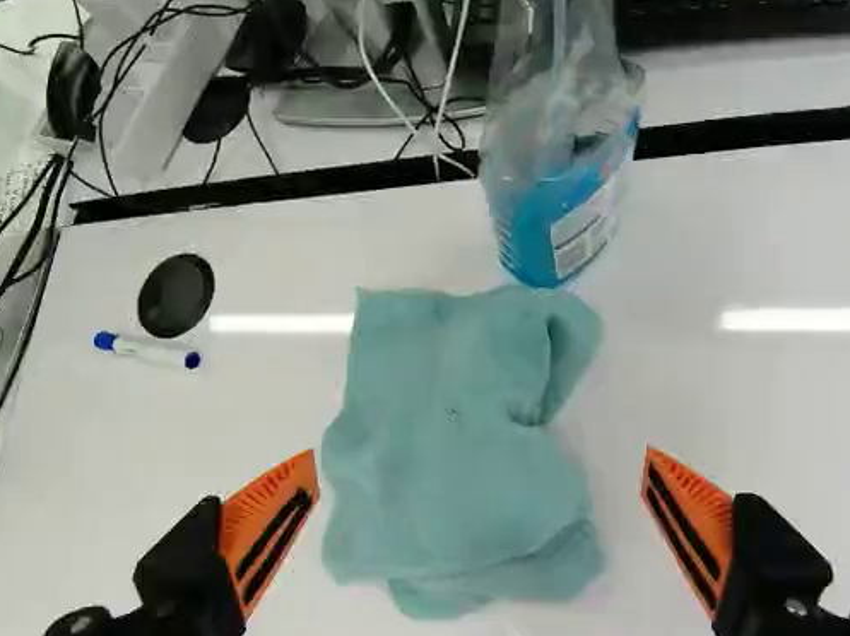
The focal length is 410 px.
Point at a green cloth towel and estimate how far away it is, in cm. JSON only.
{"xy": [460, 508], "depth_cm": 25.3}
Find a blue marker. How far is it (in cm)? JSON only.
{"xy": [153, 353], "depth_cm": 38.6}
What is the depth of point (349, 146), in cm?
39.8
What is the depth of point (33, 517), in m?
0.38
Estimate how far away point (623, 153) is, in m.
0.23
